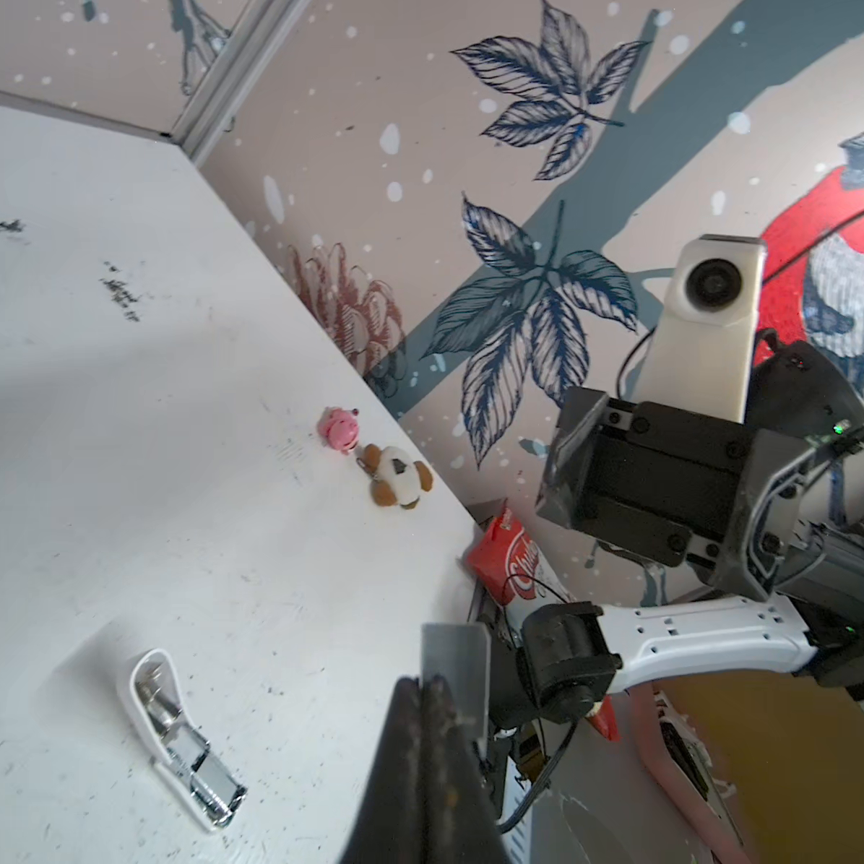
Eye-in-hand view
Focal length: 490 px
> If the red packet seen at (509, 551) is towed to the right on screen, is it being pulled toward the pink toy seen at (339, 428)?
No.
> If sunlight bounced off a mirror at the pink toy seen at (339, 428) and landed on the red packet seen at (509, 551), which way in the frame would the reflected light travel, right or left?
Right.
